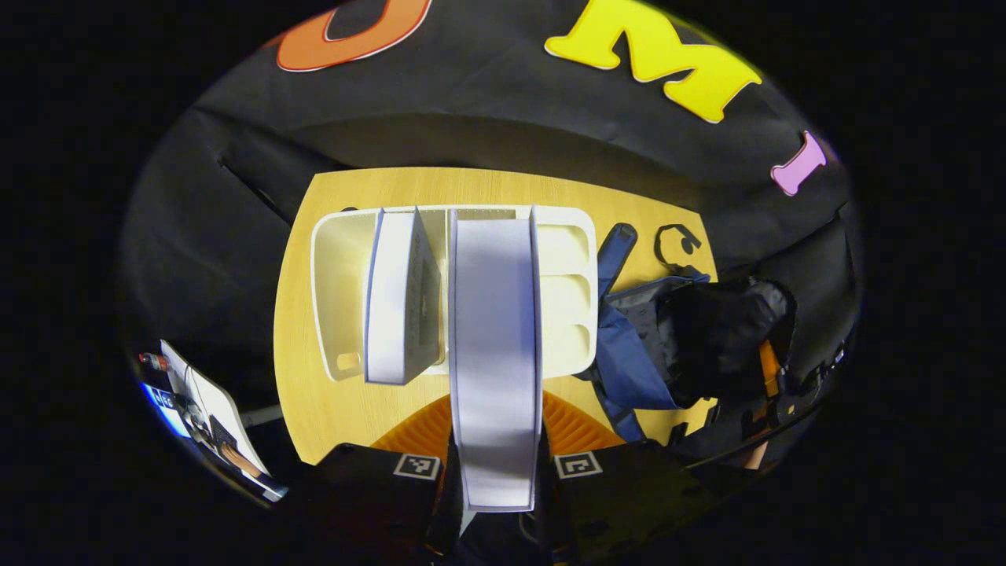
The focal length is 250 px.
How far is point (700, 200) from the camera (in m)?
0.508
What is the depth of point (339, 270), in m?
0.300
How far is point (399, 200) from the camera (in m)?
0.462
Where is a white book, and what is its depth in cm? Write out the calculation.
Location: (493, 293)
Edge pixels: (449, 361), (541, 361)
Apparent size = 541 - 449 = 92 px
Real size ~ 4.1 cm
Depth = focal length * real size / apparent size = 250 * 4.1 / 92 = 11.1 cm
